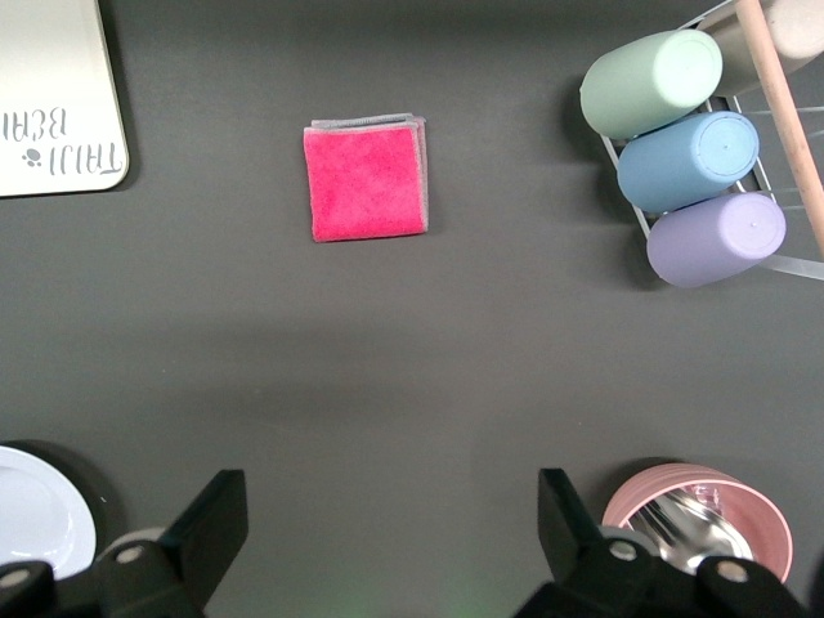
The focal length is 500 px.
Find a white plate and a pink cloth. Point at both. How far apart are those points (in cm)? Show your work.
White plate: at (46, 524), depth ≈ 61.7 cm
Pink cloth: at (365, 161), depth ≈ 50.8 cm
Gap in the image plane ≈ 58.6 cm
Depth gap = 61.7 - 50.8 = 10.9 cm
Distance = sqrt(gap in the image plane^2 + depth gap^2) = sqrt(58.6^2 + 10.9^2) = 59.6 cm
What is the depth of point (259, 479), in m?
0.614
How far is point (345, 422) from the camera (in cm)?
59.4
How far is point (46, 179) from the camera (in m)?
0.532
